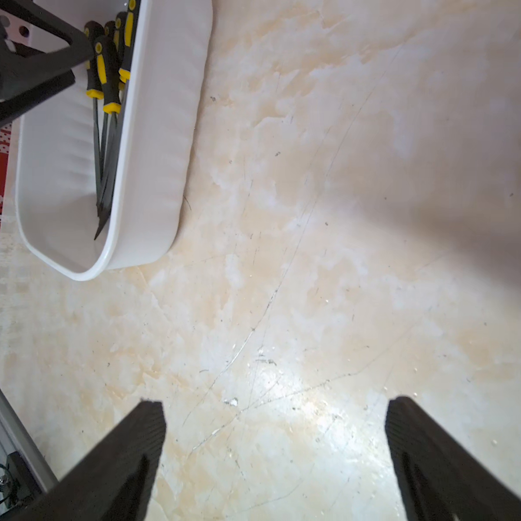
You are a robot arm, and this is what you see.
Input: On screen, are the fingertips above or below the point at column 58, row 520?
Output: above
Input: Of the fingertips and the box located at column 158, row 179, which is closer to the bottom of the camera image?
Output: the fingertips
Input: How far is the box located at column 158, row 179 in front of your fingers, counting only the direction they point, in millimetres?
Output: about 149mm
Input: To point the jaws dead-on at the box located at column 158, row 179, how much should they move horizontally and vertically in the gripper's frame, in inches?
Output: left 3.3in, then up 1.6in
